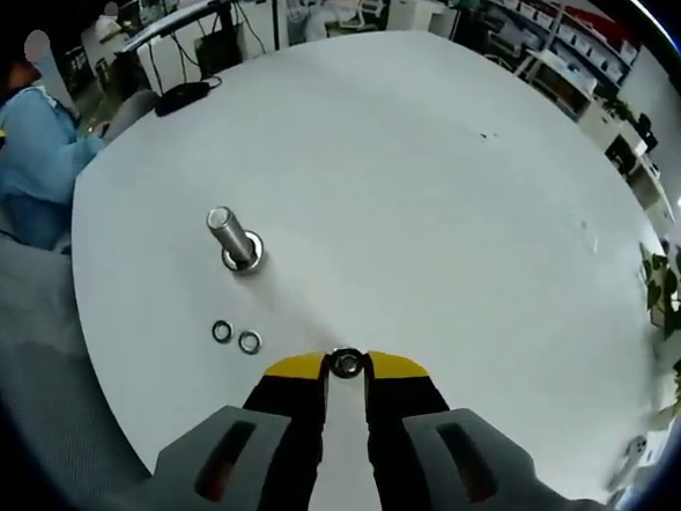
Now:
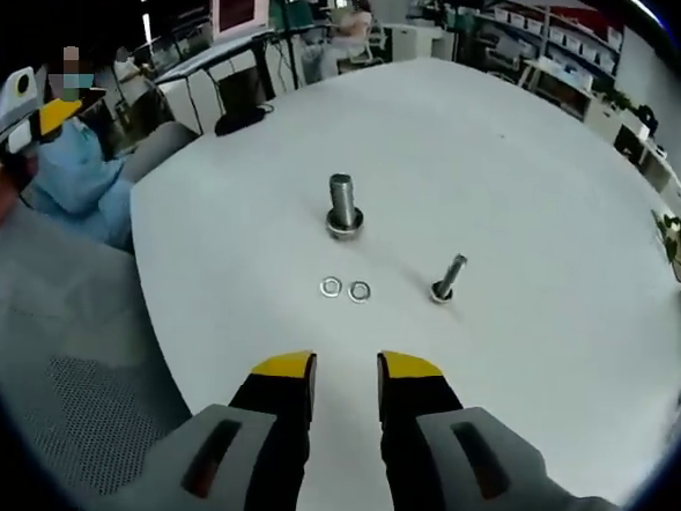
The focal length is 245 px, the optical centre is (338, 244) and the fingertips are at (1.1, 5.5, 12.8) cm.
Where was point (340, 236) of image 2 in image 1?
[237, 272]
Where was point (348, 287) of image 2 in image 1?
[238, 336]
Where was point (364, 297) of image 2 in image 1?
[253, 347]
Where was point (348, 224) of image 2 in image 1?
[245, 259]
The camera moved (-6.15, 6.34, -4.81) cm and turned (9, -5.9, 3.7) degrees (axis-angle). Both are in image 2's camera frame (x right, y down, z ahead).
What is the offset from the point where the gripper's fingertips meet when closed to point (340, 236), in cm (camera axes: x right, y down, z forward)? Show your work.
In image 1: (237, 272)
Lens distortion: small
Corrected for the turn = (237, 272) rotated by (-9, 5.9, -3.7) degrees = (266, 316)
Shift in y = 316 - 236 = 80 px
Pixels from centre = 316 - 244 = 72 px
Depth = (focal length * move down - pixels from centre * move ahead) / shift = (245 * 6.34 - 72 * (-4.81)) / 80 = (1553.3 - (-346.32)) / 80 = 1899.62 / 80 = 23.7 cm
Right of the camera = (x - centre x) * depth / focal length = (340 - 338) * 23.7 / 245 = 0.2 cm
Down from the camera = (y - centre y) * depth / focal length = (236 - 244) * 23.7 / 245 = -0.8 cm
From the fingertips = (right, down, depth) - fingertips = (0.2, -0.8, 23.7) - (1.1, 5.5, 12.8) = (-0.9, -6.3, 10.9) cm
Is that point where the fingertips would close? no
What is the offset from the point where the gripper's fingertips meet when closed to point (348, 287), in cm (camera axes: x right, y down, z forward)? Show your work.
In image 1: (238, 336)
Lens distortion: too large to triangulate
Depth by eye ≈ 21.0 cm
Right of the camera = (x - centre x) * depth / focal length = (348 - 338) * 21.0 / 245 = 0.9 cm
Down from the camera = (y - centre y) * depth / focal length = (287 - 244) * 21.0 / 245 = 3.7 cm
From the fingertips = (right, down, depth) - fingertips = (0.9, 3.7, 21.0) - (1.1, 5.5, 12.8) = (-0.2, -1.8, 8.2) cm
Is that point where the fingertips would close? no
